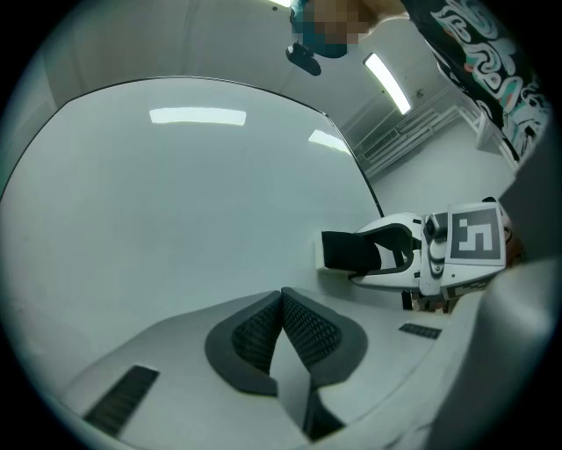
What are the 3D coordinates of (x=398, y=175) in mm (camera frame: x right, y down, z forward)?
(2876, -1204, 2533)

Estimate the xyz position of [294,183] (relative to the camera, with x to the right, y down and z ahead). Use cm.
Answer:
(2.3, -7.1, 22.4)

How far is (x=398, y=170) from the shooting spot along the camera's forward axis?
2526 mm

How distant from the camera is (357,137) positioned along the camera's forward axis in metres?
2.552

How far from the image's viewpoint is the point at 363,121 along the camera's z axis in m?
2.121

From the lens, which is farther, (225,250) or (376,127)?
(376,127)

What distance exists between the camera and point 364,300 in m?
0.199

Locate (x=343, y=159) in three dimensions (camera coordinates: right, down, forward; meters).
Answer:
(0.186, -0.193, 0.351)

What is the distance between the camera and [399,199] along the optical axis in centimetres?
249.1

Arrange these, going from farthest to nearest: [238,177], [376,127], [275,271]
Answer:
[376,127] → [238,177] → [275,271]

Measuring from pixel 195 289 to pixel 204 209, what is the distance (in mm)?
92

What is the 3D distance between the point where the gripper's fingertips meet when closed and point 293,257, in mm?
65

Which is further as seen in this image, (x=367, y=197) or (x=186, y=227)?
(x=367, y=197)

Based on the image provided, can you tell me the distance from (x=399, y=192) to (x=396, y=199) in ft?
0.674

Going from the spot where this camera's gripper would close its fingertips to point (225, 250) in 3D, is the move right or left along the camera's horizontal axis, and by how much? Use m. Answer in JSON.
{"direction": "left", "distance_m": 0.072}

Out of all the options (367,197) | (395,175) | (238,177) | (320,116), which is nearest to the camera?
(238,177)

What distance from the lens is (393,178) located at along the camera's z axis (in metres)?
2.627

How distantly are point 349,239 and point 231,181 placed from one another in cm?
18.4

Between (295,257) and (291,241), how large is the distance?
22 millimetres

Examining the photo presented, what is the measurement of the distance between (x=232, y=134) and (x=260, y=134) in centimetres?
5.9

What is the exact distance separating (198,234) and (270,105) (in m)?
0.401

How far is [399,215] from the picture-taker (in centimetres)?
16.0

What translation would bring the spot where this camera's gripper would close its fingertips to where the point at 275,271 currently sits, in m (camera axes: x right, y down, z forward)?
(-0.016, 0.004, 0.047)

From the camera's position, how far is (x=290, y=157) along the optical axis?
9.70 inches

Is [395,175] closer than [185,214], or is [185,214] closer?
[185,214]

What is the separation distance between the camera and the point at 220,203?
0.521ft

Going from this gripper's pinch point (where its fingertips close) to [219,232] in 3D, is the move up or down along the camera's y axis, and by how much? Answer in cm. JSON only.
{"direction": "up", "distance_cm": 4.4}
